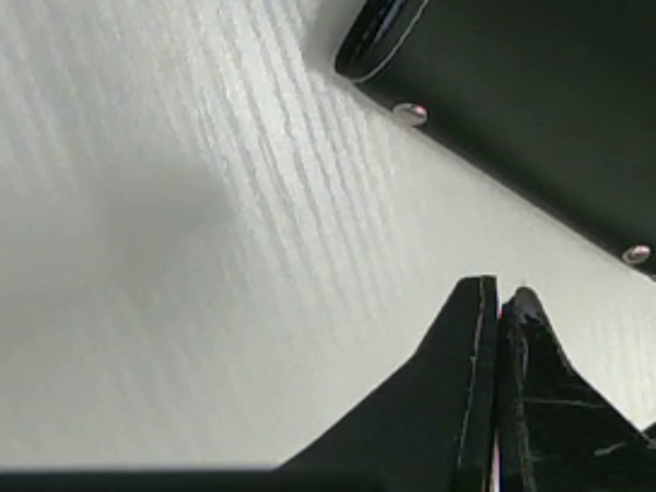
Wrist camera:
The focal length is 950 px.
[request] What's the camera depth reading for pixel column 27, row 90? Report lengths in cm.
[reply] Approximately 16.0 centimetres
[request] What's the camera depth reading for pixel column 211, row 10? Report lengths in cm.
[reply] Approximately 17.0 centimetres
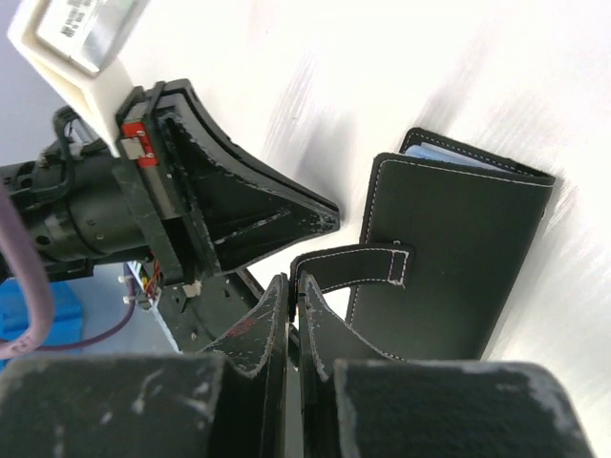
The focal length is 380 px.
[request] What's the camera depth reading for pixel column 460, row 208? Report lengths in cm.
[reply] Approximately 16.8 centimetres
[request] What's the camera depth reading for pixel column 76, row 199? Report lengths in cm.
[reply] Approximately 18.0 centimetres
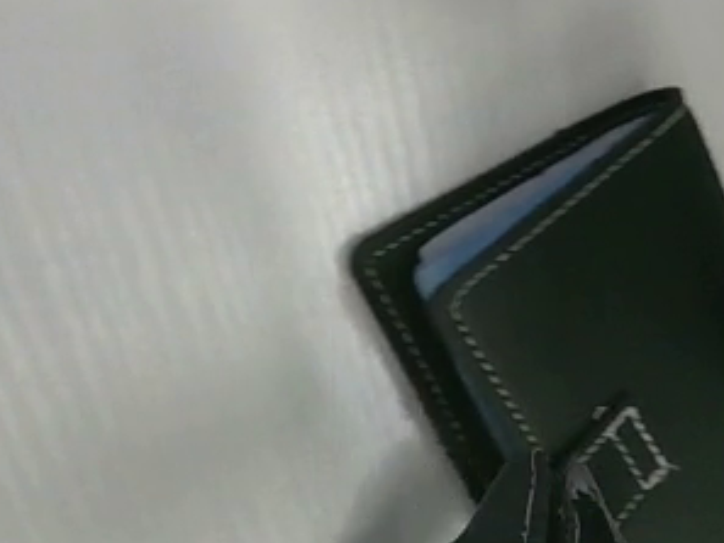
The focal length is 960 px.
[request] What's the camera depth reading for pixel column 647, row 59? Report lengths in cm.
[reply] Approximately 20.4 centimetres
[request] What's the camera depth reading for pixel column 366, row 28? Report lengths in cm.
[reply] Approximately 18.4 centimetres
